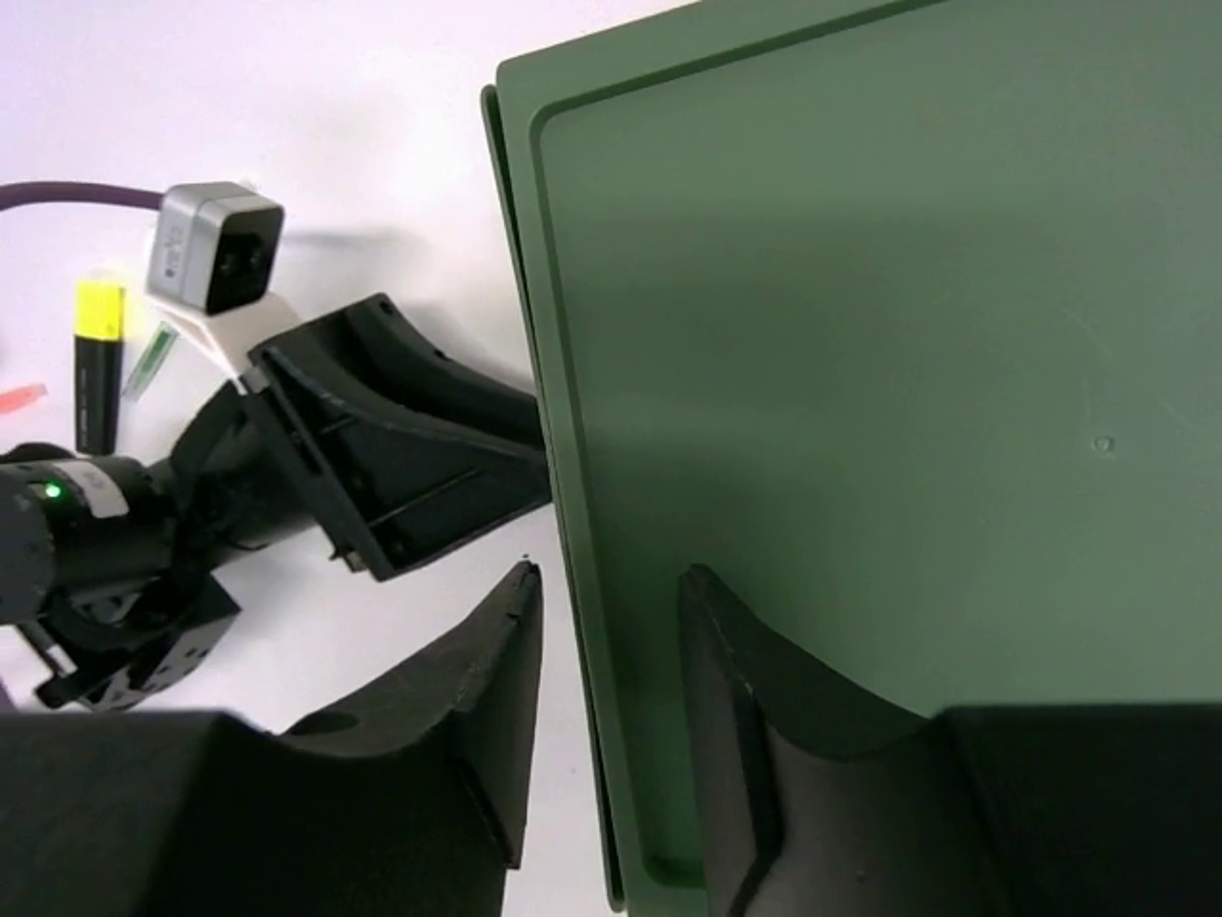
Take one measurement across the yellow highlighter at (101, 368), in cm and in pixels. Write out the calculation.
Real span ~ 2.6 cm
Edges: (75, 367), (120, 369)
Span in pixels = sqrt((120 - 75)**2 + (369 - 367)**2) = 45 px
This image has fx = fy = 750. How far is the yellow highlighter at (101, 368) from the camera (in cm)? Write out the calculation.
Distance = focal length * real span / span in pixels = 750 * 2.6 / 45 = 43.3 cm
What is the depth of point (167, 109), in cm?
43.2
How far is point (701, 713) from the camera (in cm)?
10.7
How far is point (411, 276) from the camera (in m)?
0.400
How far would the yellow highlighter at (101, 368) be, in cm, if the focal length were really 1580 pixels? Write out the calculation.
Distance = focal length * real span / span in pixels = 1580 * 2.6 / 45 = 91.3 cm
